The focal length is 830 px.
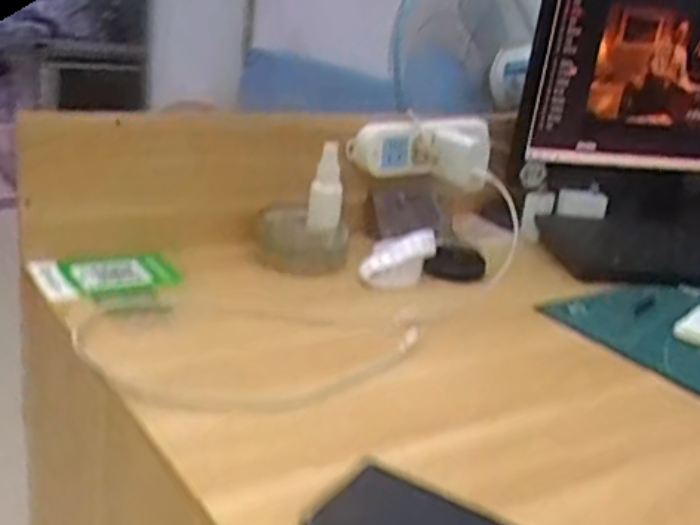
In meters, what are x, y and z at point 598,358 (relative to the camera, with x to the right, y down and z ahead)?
(0.208, 0.080, 0.684)

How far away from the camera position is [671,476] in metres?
0.53

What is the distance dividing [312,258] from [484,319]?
0.20m

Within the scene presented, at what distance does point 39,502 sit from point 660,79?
2.716ft

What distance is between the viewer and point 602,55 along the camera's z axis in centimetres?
98.7

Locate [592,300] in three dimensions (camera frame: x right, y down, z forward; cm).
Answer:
(23.6, 3.7, 79.4)

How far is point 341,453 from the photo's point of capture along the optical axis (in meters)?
0.53

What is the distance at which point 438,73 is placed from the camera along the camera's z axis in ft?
4.11

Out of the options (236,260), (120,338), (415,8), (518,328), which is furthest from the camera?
(415,8)

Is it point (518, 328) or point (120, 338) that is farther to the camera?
point (518, 328)

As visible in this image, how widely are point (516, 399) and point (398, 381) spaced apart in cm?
8.7

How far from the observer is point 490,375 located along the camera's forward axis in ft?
2.04

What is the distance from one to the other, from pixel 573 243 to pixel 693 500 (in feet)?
1.61

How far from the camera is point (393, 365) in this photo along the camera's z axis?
630mm

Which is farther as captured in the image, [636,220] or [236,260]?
[636,220]

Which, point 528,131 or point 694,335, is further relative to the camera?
point 528,131

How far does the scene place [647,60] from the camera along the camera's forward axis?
3.243ft

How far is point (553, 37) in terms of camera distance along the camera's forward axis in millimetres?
946

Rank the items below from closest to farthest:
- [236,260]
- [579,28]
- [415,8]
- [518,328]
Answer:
[518,328] → [236,260] → [579,28] → [415,8]

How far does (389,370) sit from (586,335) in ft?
0.69

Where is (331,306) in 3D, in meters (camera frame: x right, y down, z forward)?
(-0.016, 0.037, 0.704)

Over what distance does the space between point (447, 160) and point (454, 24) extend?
507 millimetres

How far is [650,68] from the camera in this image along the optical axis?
993 millimetres
